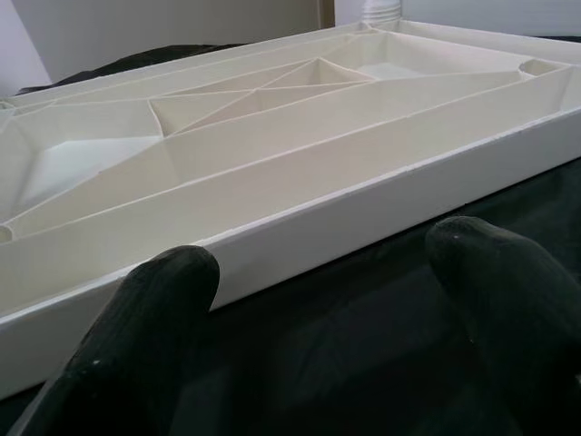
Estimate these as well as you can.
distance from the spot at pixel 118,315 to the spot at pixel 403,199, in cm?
They're about 10.5 centimetres apart.
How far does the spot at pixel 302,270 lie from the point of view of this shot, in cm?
About 13.9 centimetres.
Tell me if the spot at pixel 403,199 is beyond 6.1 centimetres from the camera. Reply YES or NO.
YES.
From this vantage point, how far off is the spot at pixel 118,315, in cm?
Looks like 6.5 centimetres.
